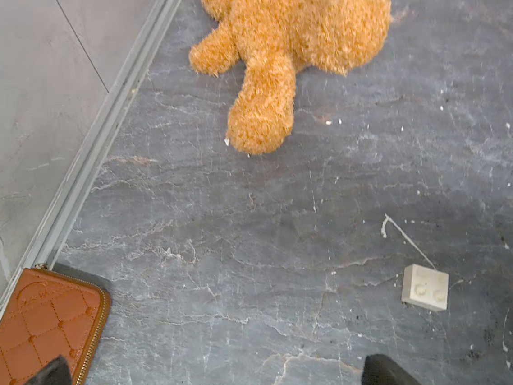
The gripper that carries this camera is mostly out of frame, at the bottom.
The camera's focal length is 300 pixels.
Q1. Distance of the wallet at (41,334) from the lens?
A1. 11.4 in

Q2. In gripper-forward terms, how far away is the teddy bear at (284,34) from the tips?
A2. 13.2 in

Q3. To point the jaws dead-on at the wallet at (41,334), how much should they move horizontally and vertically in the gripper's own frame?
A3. left: 6.8 in, then down: 5.6 in

